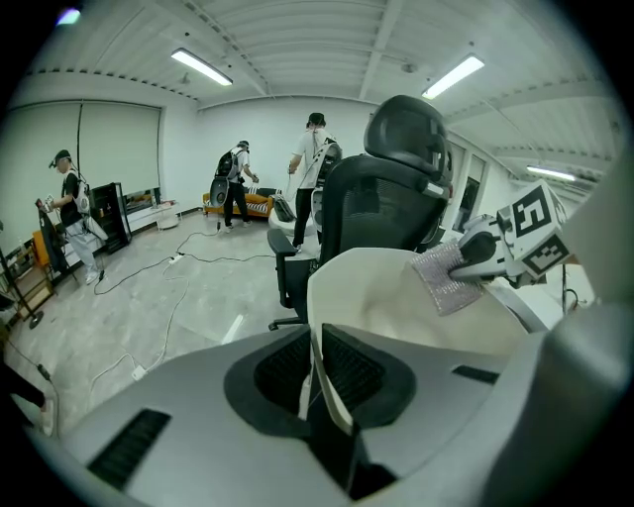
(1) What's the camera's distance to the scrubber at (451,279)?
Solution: That's 0.21 m.
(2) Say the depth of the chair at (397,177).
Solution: Maybe 0.27 m.
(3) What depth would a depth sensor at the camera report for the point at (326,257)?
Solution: I'd estimate 0.40 m.
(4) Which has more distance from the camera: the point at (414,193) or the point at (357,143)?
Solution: The farther one is the point at (357,143).
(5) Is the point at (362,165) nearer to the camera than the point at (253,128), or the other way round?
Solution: The point at (362,165), by the look of it.
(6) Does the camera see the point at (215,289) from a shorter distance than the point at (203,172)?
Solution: Yes
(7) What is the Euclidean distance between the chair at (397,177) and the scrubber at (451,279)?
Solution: I'd say 0.22 m.
